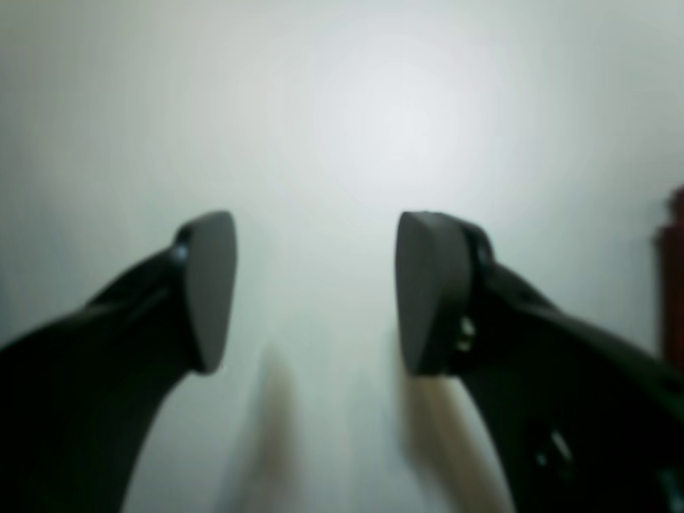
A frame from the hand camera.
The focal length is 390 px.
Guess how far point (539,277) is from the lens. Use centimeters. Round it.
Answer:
It's 15 cm away.
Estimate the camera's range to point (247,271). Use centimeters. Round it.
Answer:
It's 18 cm away.
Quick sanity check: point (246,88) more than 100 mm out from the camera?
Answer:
yep
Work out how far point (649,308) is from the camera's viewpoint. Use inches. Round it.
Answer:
It's 6 in away.
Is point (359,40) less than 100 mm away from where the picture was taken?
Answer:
nope
